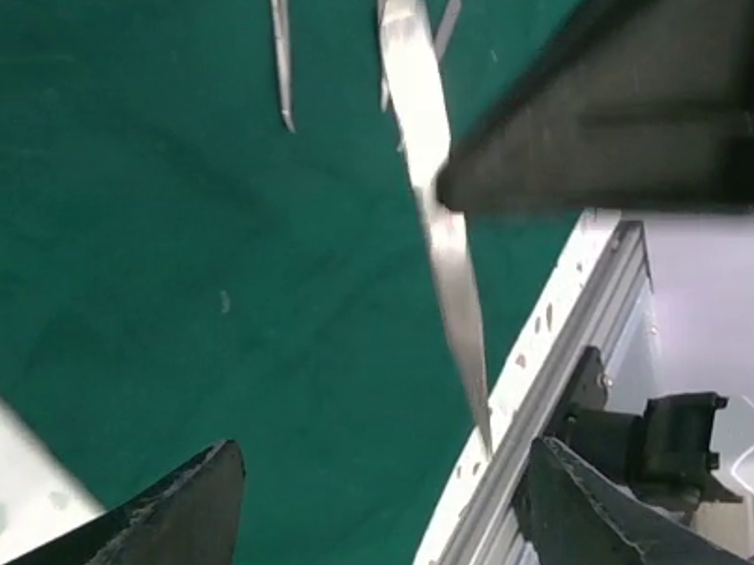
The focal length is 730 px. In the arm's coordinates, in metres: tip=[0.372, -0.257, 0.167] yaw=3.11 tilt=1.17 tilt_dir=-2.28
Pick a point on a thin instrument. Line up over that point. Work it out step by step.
Thin instrument: pixel (444, 246)
Where the gripper would land: (3, 387)
Gap right in the picture ≈ 0.032 m
Gap up in the picture ≈ 0.042 m
Picture right, in the arm's axes = (cos(yaw), sin(yaw)) = (cos(3.11), sin(3.11)) = (-1.000, 0.032)
Picture up, in the arm's axes = (-sin(yaw), cos(yaw)) = (-0.032, -1.000)
Move = gap right * picture right + gap up * picture up = 0.032 * (-1.000, 0.032) + 0.042 * (-0.032, -1.000) = (-0.033, -0.041) m
Goal = tip + move = (0.372, -0.257) + (-0.033, -0.041) = (0.339, -0.298) m
Distance to move = sqrt((-0.033)^2 + (-0.041)^2) = 0.053 m
Lined up to begin with (within 0.02 m)? 0.053 >= 0.02, so no
